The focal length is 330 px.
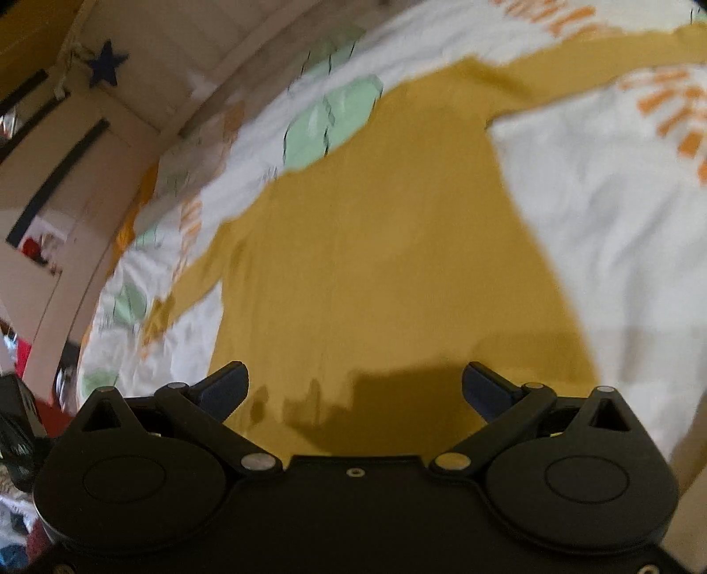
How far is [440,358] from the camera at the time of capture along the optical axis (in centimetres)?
19.2

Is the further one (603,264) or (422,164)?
(422,164)

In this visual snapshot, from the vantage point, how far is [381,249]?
276mm

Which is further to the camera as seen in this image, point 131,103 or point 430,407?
point 131,103

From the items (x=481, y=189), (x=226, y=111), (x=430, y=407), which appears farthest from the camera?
(x=226, y=111)

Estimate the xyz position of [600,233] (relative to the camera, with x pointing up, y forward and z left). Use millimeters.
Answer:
(34, 161, -149)

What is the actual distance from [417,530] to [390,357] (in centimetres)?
17.7

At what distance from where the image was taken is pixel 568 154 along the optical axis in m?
0.20

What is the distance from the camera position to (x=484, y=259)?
204 mm

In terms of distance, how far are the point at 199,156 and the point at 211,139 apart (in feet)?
0.24

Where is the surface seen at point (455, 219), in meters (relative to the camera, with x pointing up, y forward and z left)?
(0.052, 0.236, -0.073)

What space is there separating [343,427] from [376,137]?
325mm

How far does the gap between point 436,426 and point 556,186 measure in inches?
7.14

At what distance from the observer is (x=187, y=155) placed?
0.97 metres

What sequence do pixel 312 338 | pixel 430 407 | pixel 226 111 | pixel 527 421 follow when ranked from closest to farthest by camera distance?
pixel 527 421 → pixel 430 407 → pixel 312 338 → pixel 226 111

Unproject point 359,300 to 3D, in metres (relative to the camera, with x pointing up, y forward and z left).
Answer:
(-0.009, 0.264, -0.001)

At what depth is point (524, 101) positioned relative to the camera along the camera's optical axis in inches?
9.54

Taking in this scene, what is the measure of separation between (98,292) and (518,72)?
1.21m

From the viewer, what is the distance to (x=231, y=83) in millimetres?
1042

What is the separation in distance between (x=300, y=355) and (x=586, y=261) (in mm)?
230

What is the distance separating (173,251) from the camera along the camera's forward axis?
72.2 centimetres

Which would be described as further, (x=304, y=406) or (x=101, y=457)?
(x=304, y=406)

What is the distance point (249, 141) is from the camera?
2.542 ft
